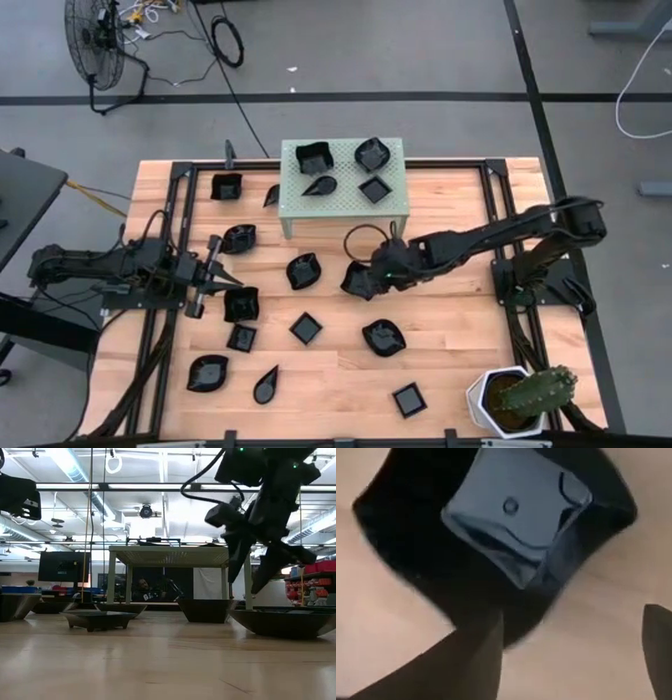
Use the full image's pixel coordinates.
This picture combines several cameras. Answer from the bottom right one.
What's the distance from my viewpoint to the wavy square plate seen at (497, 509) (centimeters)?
16.3
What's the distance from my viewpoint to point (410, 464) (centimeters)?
14.9
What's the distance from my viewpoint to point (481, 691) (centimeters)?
8.3
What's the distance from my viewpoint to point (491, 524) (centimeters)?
16.6
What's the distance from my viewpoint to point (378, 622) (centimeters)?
21.1
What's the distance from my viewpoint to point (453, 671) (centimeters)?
6.8
